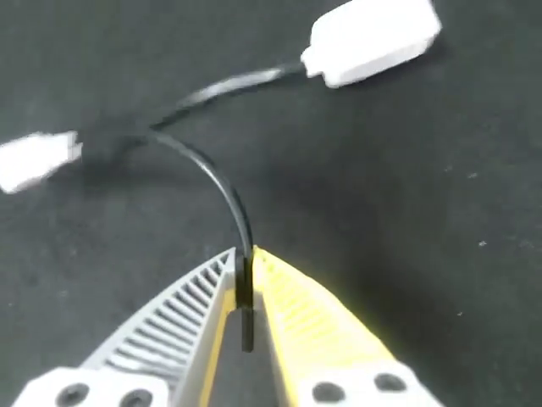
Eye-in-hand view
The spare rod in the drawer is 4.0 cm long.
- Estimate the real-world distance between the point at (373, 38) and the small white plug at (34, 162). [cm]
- 17.2 centimeters
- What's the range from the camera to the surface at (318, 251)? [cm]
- 18.0 centimeters
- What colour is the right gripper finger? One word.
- Yellow
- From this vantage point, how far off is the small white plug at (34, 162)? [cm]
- 18.9 centimeters
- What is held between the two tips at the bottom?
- It is a thin black cable.
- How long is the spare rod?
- 4.0 cm long
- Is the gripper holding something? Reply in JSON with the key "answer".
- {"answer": "yes"}
